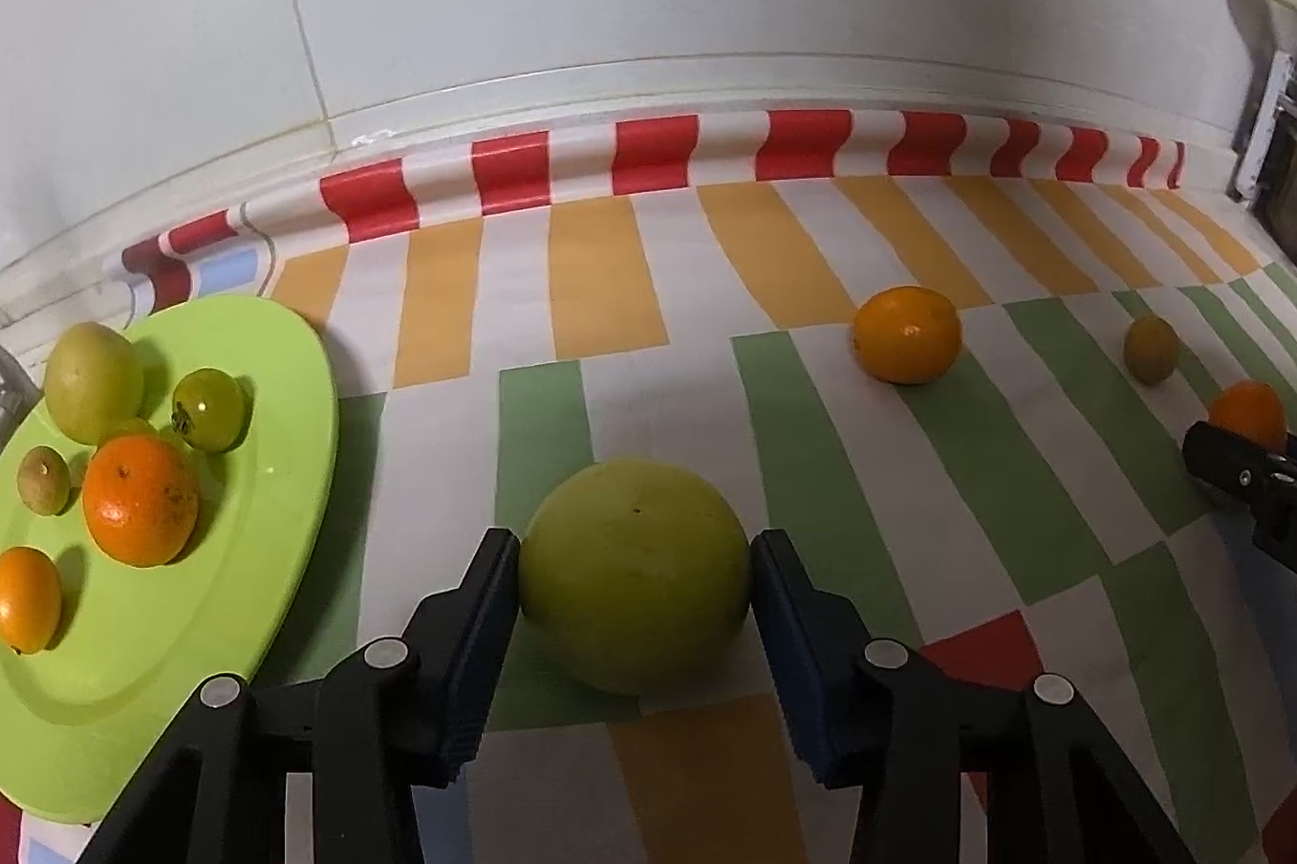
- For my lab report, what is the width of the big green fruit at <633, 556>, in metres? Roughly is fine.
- 0.04 metres
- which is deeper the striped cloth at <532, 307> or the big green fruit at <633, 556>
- the striped cloth
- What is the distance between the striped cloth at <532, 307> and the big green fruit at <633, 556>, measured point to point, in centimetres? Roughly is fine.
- 14 centimetres
